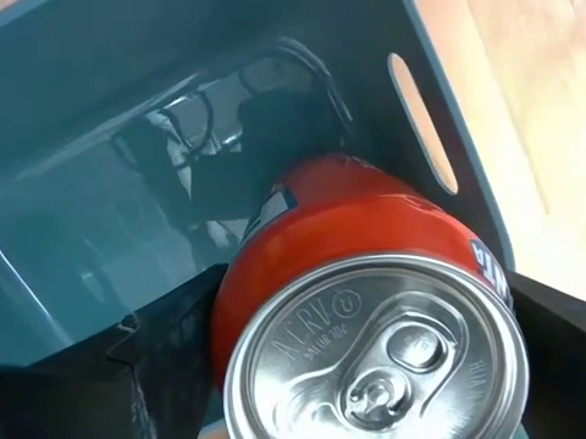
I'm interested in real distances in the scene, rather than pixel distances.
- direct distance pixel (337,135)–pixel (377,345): 12.4 cm.
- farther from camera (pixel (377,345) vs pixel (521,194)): Pixel (521,194).
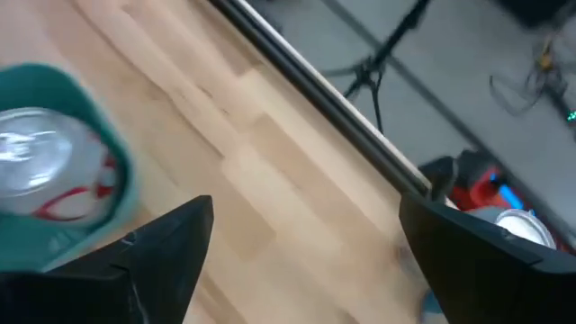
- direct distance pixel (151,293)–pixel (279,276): 23.4 cm.
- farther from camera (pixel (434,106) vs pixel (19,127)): Pixel (434,106).
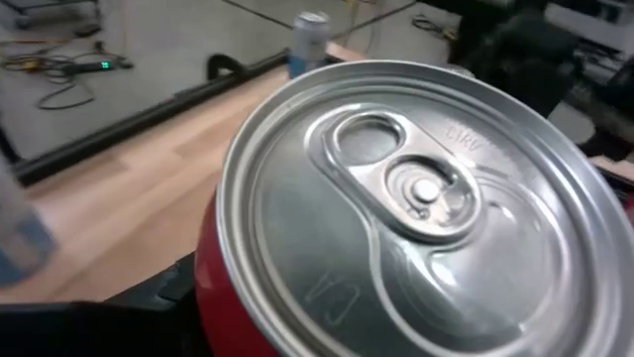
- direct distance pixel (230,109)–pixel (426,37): 359.4 cm.
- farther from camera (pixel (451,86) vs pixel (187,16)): Pixel (187,16).
